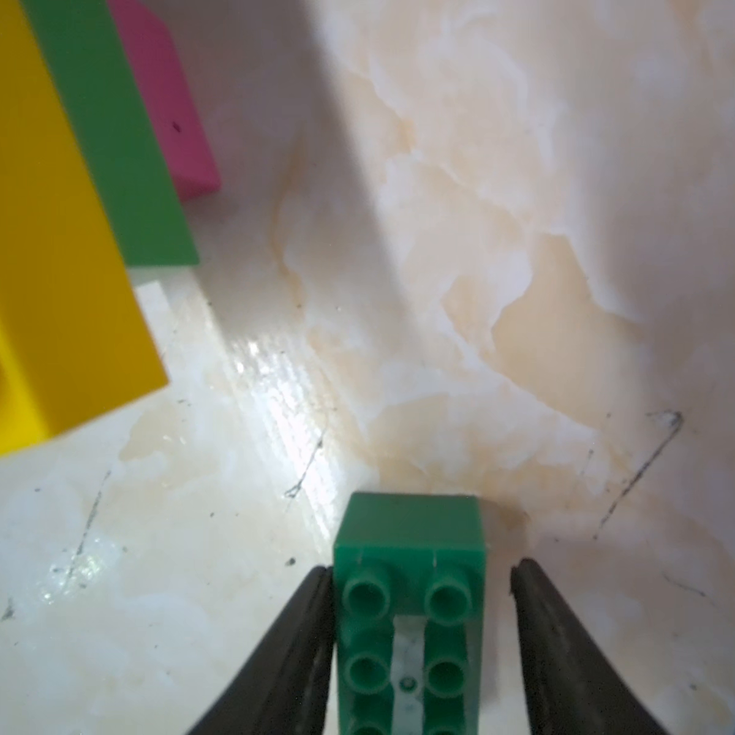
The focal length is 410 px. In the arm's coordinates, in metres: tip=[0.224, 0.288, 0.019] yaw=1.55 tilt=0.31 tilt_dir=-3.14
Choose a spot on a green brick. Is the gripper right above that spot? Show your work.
Green brick: at (408, 549)
Where the gripper would land: (429, 593)
Gap right in the picture ≈ -0.005 m
Gap up in the picture ≈ 0.017 m
Picture right, in the arm's axes = (cos(yaw), sin(yaw)) = (cos(1.55), sin(1.55)) = (0.021, 1.000)
Picture up, in the arm's axes = (-sin(yaw), cos(yaw)) = (-1.000, 0.021)
Move = gap right × picture right + gap up × picture up = -0.005 × (0.021, 1.000) + 0.017 × (-1.000, 0.021) = (-0.017, -0.005) m
Target = tip + move = (0.224, 0.288) + (-0.017, -0.005) = (0.207, 0.283) m
Distance to move = √((-0.017)² + (-0.005)²) = 0.018 m
Lined up (within 0.02 m)? 0.018 < 0.02, so yes
